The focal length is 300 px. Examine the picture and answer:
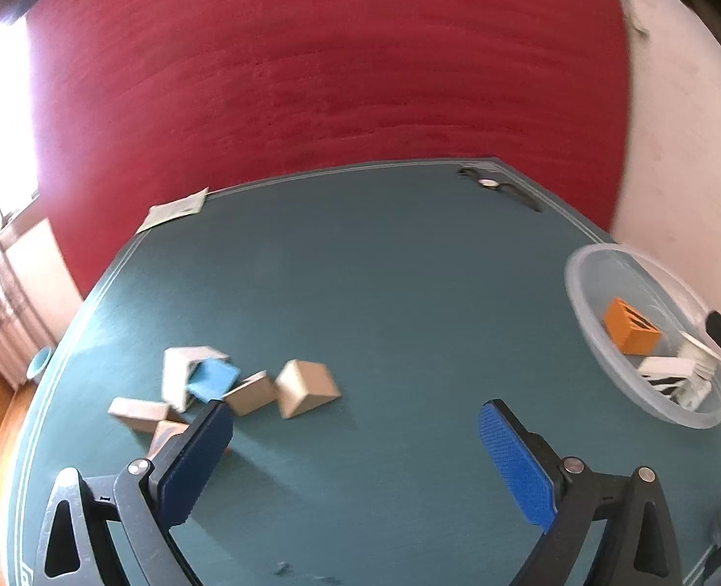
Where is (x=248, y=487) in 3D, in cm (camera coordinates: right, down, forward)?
(-6.6, 11.2, 14.0)

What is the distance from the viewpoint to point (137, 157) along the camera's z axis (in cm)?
48.4

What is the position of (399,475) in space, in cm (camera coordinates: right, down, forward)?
(2.2, 10.1, 14.4)

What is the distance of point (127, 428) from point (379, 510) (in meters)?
0.20

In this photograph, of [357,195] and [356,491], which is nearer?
[356,491]

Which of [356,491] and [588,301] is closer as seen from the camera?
[356,491]

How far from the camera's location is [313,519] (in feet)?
0.41

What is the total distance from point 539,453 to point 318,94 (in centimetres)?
62.5

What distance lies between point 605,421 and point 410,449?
14.4cm

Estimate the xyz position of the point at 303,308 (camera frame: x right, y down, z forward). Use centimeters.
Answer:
(-5.0, 1.4, 25.7)

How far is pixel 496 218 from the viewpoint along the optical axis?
0.37m

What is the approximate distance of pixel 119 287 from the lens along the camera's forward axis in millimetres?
321

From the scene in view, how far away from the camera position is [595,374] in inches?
6.87

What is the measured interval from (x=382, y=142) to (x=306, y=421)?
55.8 cm

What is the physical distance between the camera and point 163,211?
49.8 centimetres

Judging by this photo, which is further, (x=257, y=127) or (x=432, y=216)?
(x=257, y=127)

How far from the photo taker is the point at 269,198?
470 millimetres

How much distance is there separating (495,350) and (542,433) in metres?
0.07

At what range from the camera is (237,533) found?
0.383 feet

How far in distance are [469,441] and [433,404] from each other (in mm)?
35

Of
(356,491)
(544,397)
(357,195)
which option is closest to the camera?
(356,491)

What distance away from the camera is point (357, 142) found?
1.840 feet

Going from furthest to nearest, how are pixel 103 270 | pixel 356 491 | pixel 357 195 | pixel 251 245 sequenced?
pixel 103 270, pixel 357 195, pixel 251 245, pixel 356 491
